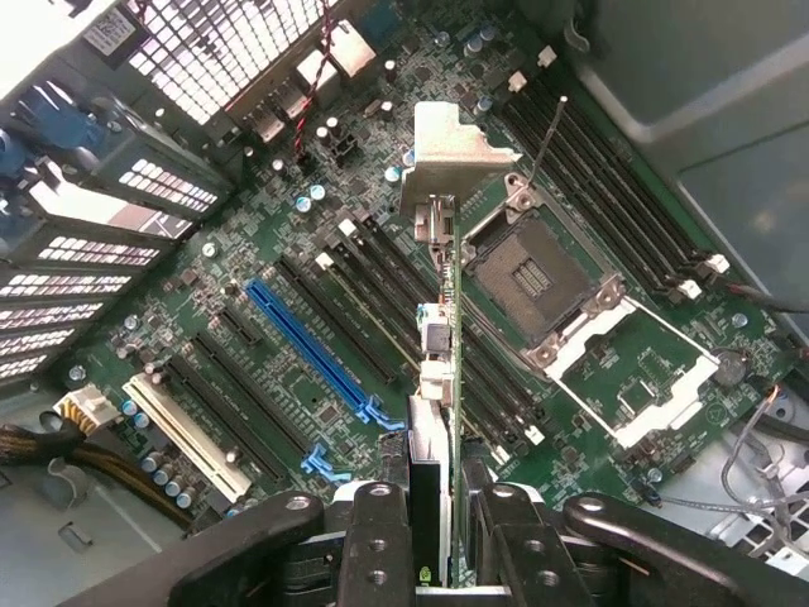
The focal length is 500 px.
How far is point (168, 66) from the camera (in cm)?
18.1
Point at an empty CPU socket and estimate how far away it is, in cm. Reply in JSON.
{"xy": [537, 271], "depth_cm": 27.5}
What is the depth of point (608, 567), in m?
0.093
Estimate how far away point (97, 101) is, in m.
0.158
